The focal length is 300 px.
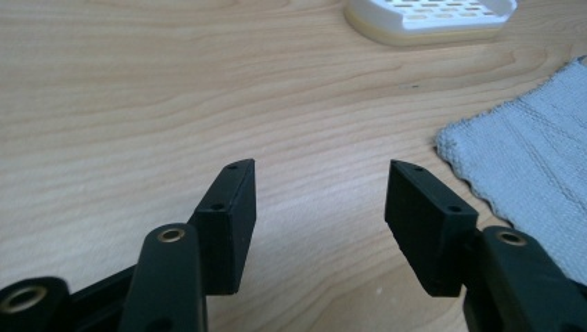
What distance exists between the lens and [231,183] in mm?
84

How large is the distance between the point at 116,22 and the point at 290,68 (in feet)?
0.348

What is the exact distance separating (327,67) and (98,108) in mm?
131

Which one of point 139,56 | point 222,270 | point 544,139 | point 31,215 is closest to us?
point 222,270

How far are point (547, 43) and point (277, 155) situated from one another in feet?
1.059

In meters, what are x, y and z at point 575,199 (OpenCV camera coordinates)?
(0.160, 0.019, 0.168)

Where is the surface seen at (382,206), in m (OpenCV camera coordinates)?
(0.042, 0.019, 0.139)

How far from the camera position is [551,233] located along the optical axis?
15.1 centimetres

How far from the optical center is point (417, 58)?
0.225 m

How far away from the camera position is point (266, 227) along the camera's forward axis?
0.122m

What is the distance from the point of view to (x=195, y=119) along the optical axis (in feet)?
0.480

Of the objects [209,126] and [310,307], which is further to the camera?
[209,126]

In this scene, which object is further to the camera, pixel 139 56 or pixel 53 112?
pixel 139 56

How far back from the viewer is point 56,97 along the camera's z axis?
13.6 cm

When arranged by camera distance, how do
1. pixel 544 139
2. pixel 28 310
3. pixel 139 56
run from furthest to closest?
pixel 544 139
pixel 139 56
pixel 28 310

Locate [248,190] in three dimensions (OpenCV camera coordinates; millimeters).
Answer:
(-13, 7, 87)

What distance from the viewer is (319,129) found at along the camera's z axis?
16.0cm

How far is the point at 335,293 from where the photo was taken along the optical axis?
0.112 metres

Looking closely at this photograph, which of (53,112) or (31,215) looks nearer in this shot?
(31,215)

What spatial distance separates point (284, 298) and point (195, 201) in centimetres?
5.1

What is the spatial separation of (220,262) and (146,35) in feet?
0.522

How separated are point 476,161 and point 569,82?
167 millimetres

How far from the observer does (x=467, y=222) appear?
0.227 ft
